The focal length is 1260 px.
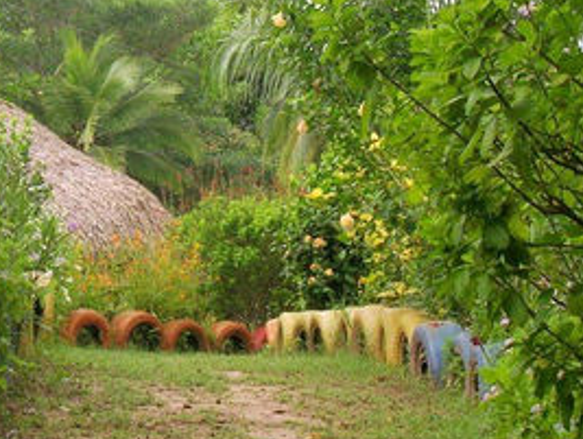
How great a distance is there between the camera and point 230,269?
15.4 m

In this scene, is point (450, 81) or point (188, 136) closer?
point (450, 81)

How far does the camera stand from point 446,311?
915 centimetres

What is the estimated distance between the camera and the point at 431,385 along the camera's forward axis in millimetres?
9017

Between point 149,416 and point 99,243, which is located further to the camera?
point 99,243

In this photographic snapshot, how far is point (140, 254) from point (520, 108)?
13.7 m

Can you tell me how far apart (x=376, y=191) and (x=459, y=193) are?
6.70 metres

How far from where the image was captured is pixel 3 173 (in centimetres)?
862

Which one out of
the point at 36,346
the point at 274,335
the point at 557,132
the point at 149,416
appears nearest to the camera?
the point at 557,132

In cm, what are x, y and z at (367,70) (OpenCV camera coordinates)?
(15, -30, 253)

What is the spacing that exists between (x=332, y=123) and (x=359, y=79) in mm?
6079

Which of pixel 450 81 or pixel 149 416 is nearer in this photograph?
pixel 450 81

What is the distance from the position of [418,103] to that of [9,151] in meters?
6.87

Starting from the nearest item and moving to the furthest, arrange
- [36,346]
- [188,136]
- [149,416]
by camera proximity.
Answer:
[149,416] → [36,346] → [188,136]

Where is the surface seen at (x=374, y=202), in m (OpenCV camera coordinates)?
(0.63, -0.14, 9.65)

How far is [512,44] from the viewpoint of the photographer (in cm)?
220

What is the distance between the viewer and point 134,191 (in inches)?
782

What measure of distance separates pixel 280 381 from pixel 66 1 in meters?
23.9

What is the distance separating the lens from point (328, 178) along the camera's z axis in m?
12.1

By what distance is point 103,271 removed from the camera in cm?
1477

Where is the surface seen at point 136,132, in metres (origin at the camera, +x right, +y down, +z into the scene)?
(-3.68, -2.07, 29.69)

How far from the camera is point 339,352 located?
38.2 feet

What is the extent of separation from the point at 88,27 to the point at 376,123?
25.8m
